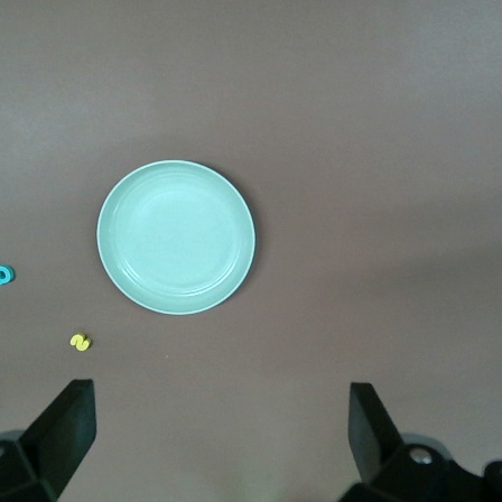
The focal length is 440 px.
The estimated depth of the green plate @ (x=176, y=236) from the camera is 56.5 cm.
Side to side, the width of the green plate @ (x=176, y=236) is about 20.0 cm.
